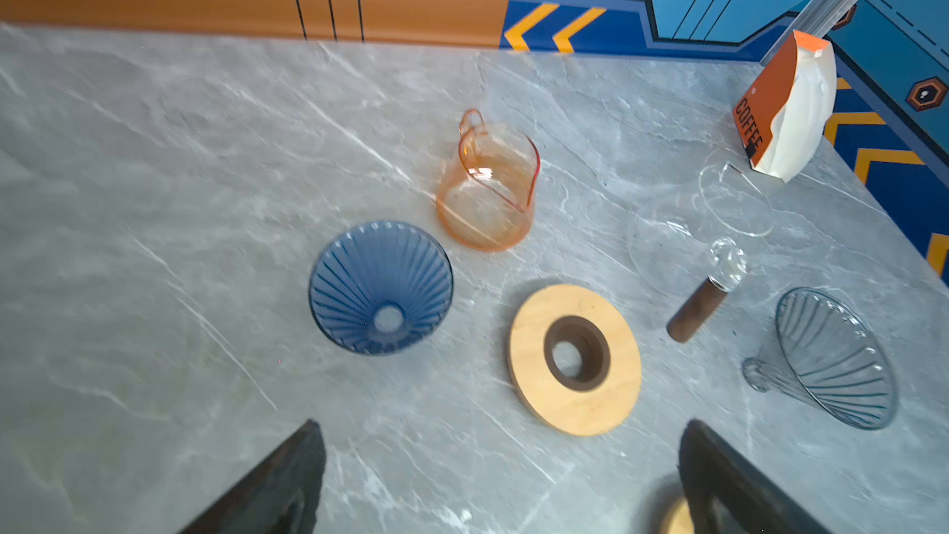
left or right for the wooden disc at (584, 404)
Right.
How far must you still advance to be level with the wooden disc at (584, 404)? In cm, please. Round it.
15 centimeters.
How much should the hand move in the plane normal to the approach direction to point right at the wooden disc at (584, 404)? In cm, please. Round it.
Right by 7 centimeters, down by 16 centimeters.
